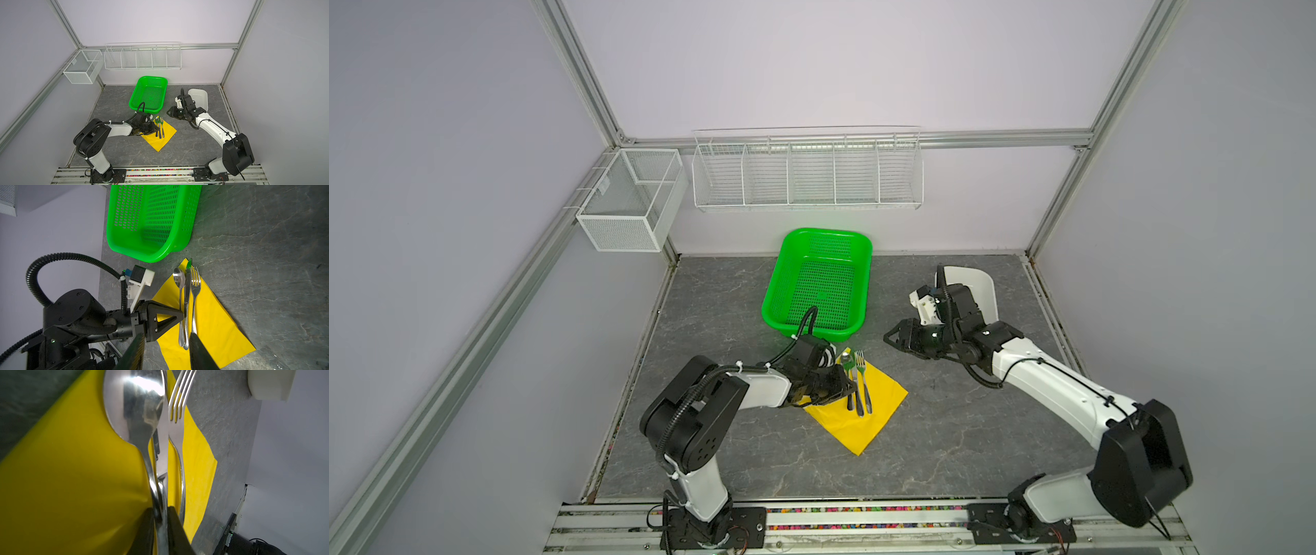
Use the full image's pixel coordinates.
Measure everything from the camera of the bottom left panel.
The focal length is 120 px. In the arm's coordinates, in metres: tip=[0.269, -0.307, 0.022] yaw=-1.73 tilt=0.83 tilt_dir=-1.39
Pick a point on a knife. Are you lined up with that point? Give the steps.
Knife: pixel (163, 443)
Going straight down, the gripper lands at: (157, 515)
Error right in the picture ~ 0.009 m
Error up in the picture ~ 0.051 m
Picture right, in the arm's axes = (cos(yaw), sin(yaw)) = (cos(-1.73), sin(-1.73)) = (-0.159, -0.987)
Picture up, in the arm's axes = (-sin(yaw), cos(yaw)) = (0.987, -0.159)
Move = error right * picture right + error up * picture up = 0.009 * (-0.159, -0.987) + 0.051 * (0.987, -0.159) = (0.049, -0.017) m
Target = tip + move = (0.269, -0.307) + (0.049, -0.017) = (0.318, -0.324) m
Length of the move = sqrt(0.049**2 + (-0.017)**2) = 0.052 m
Lined up (within 0.02 m)? 0.052 >= 0.02, so no
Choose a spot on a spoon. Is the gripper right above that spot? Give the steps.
Spoon: pixel (134, 394)
Going straight down, the gripper lands at: (157, 515)
Error right in the picture ~ -0.018 m
Error up in the picture ~ 0.080 m
Picture right, in the arm's axes = (cos(yaw), sin(yaw)) = (cos(-1.73), sin(-1.73)) = (-0.159, -0.987)
Picture up, in the arm's axes = (-sin(yaw), cos(yaw)) = (0.987, -0.159)
Move = error right * picture right + error up * picture up = -0.018 * (-0.159, -0.987) + 0.080 * (0.987, -0.159) = (0.082, 0.005) m
Target = tip + move = (0.269, -0.307) + (0.082, 0.005) = (0.351, -0.302) m
Length of the move = sqrt(0.082**2 + 0.005**2) = 0.082 m
Lined up (within 0.02 m)? 0.082 >= 0.02, so no
